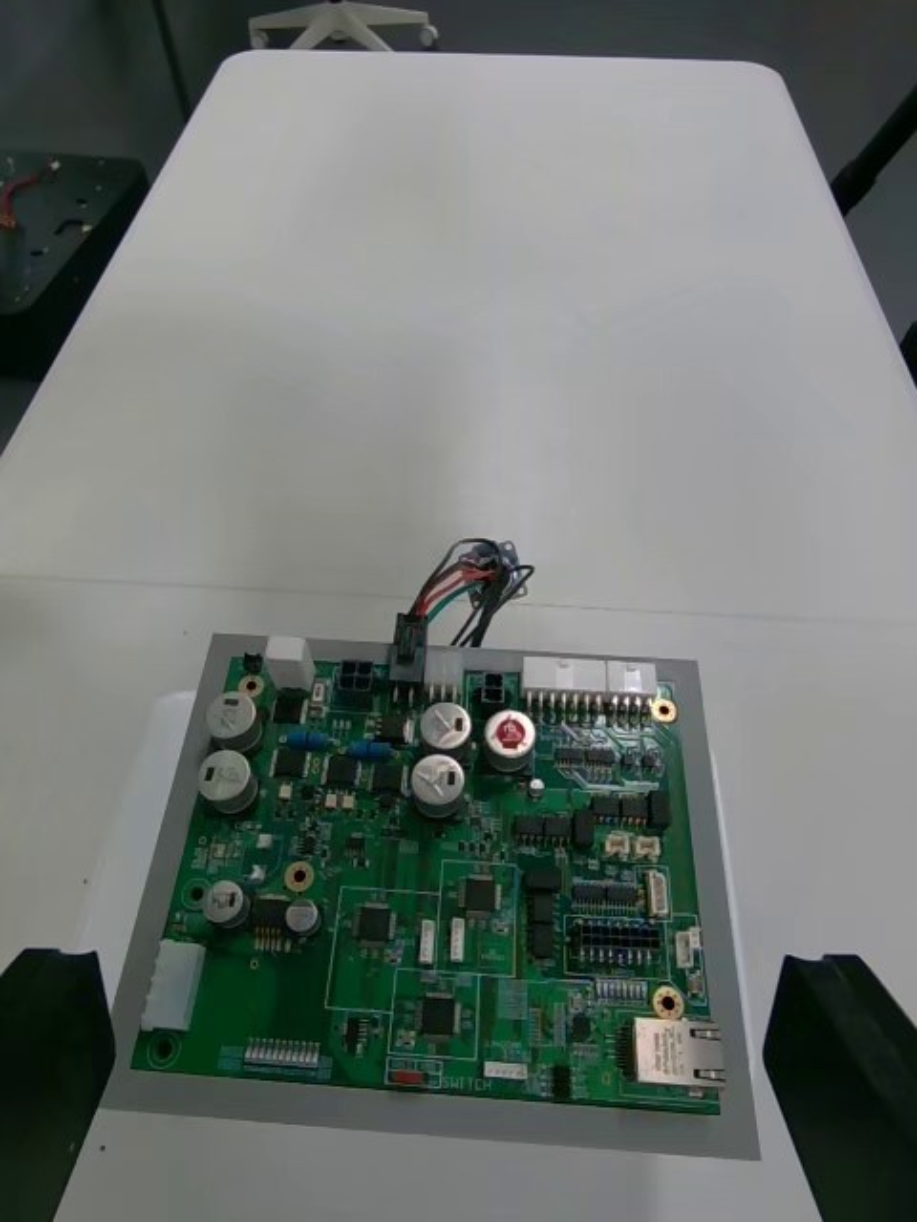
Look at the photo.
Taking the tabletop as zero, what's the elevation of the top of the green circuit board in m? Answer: 0.148
